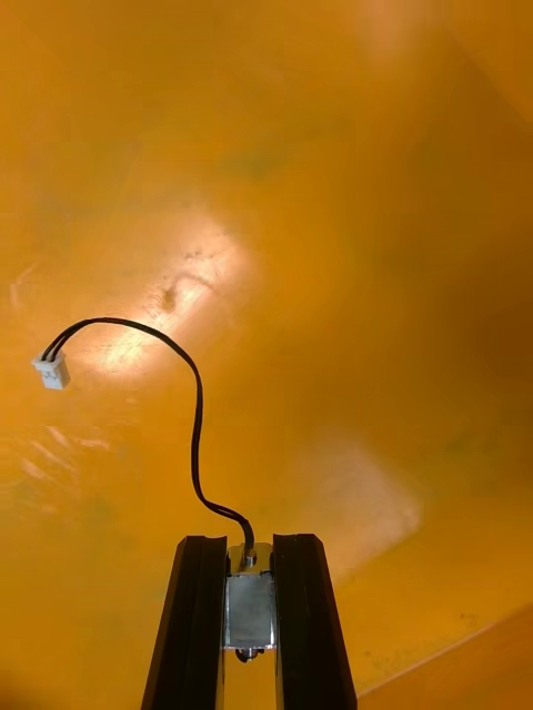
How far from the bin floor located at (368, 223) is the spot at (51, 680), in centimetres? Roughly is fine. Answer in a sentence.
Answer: The actual distance between the spot at (51, 680) and the bin floor located at (368, 223) is close to 23 centimetres.
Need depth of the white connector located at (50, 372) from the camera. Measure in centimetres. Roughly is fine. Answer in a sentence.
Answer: The distance between the lens and the white connector located at (50, 372) is 13 centimetres.
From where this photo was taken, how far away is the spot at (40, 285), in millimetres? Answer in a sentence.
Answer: In this image, the depth of the spot at (40, 285) is roughly 131 millimetres.
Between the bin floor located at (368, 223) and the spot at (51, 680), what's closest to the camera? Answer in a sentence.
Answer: Depth-wise, of the bin floor located at (368, 223) and the spot at (51, 680), the nearer is the bin floor located at (368, 223).
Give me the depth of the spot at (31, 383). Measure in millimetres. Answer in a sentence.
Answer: The z-distance from the camera to the spot at (31, 383) is 142 millimetres.
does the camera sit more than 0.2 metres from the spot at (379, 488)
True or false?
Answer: False.
